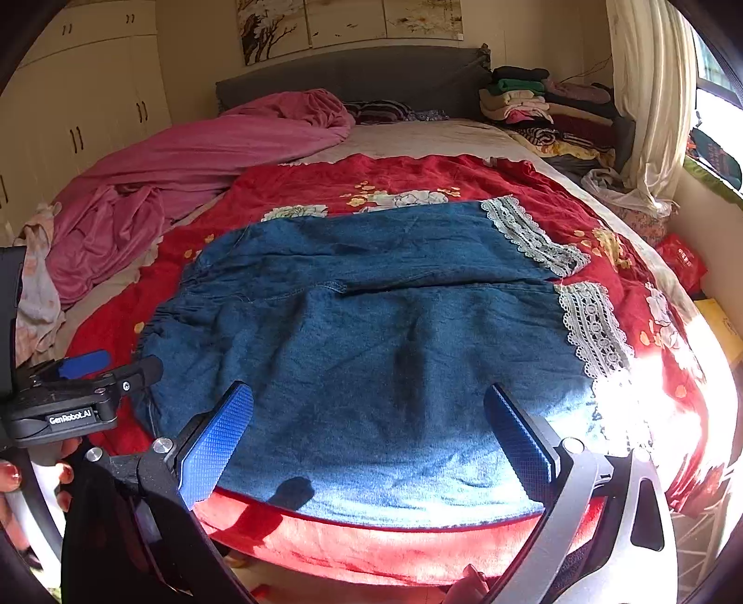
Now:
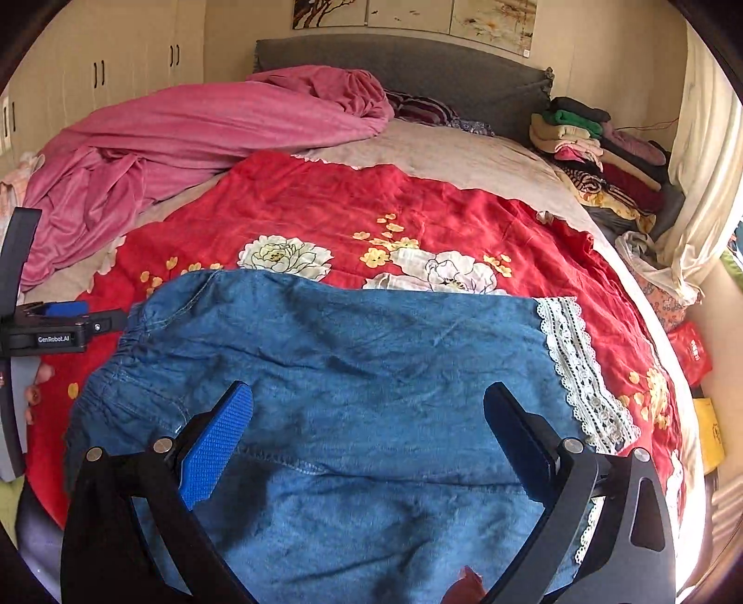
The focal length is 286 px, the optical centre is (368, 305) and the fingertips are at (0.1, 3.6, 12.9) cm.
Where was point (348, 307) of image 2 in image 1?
[343, 220]
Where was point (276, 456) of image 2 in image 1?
[310, 285]
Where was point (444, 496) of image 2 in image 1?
[428, 289]
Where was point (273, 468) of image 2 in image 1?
[309, 289]
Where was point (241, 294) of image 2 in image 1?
[271, 229]
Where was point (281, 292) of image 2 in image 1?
[297, 225]
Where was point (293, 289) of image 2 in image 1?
[305, 222]
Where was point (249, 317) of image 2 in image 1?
[279, 238]
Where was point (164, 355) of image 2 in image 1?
[222, 271]
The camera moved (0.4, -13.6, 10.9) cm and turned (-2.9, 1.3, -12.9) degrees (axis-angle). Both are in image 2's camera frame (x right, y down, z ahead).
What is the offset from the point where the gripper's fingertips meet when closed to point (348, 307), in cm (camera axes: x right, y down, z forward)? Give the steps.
Match in image 1: (343, 220)
Lens distortion: small
Without the rotation = (343, 220) rotated by (2.9, -1.3, 12.9) degrees = (358, 200)
Disparity in y = 200 - 307 = -107 px
Pixels from centre = 200 - 305 = -105 px
Depth = (focal length * move down - pixels from centre * move ahead) / disparity = (286 * (-13.6) - (-105) * 10.9) / (-107) = (-3889.6 - (-1144.5)) / (-107) = -2745.1 / (-107) = 25.7 cm
Right of the camera = (x - centre x) * depth / focal length = (348 - 368) * 25.7 / 286 = -1.8 cm
Down from the camera = (y - centre y) * depth / focal length = (307 - 305) * 25.7 / 286 = 0.2 cm
Offset = (right, down, depth) - fingertips = (-1.8, 0.2, 25.7) - (0.1, 3.6, 12.9) = (-1.9, -3.4, 12.8) cm
Would closing now pinch that exact spot? no
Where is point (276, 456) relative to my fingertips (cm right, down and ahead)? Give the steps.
Match in image 1: (310, 285)
Lens distortion: too large to triangulate
Estimated depth: about 15.0 cm
Right of the camera: about -5.6 cm
Down from the camera: about 9.2 cm
Offset = (right, down, depth) - fingertips = (-5.6, 9.2, 15.0) - (0.1, 3.6, 12.9) = (-5.7, 5.6, 2.1) cm
Would closing now pinch that exact spot? no
